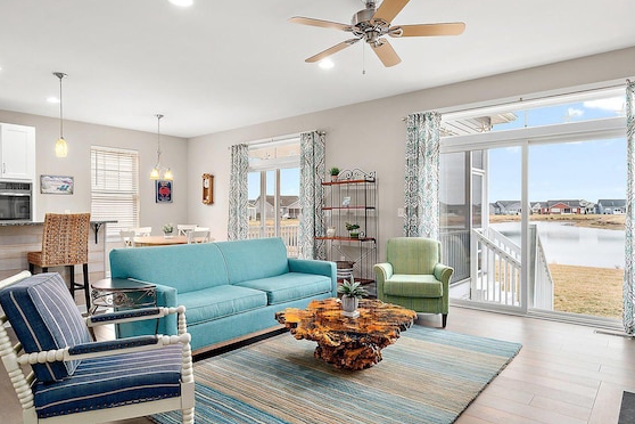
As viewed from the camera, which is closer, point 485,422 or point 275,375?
point 485,422

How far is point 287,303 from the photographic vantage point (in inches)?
157

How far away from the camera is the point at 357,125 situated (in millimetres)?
6109

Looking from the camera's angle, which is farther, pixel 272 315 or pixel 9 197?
pixel 9 197

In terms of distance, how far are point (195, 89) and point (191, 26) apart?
6.19ft

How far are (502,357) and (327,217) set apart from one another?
358 cm

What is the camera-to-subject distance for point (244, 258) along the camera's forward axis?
442 centimetres

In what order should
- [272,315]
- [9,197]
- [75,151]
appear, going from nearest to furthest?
[272,315]
[9,197]
[75,151]

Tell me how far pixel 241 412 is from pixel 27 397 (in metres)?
1.13

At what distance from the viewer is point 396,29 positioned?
2925 millimetres

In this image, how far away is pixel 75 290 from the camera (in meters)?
4.80

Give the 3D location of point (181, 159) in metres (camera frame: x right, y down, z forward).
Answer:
(-2.93, -1.14, 8.63)

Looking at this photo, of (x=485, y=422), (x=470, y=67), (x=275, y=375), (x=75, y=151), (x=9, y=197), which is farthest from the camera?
(x=75, y=151)

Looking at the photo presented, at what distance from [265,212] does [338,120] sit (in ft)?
7.76

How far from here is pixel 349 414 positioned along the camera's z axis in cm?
239

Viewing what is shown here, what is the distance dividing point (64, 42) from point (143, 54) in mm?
700

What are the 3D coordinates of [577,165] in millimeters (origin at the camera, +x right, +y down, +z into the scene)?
(2945, -521, 4583)

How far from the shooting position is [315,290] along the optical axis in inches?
172

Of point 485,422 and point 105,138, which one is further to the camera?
point 105,138

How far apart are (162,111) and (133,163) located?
196cm

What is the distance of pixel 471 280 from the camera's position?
17.5 ft

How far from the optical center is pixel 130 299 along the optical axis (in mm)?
3001

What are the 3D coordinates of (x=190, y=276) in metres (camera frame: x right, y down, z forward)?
(-1.20, 0.61, 3.80)
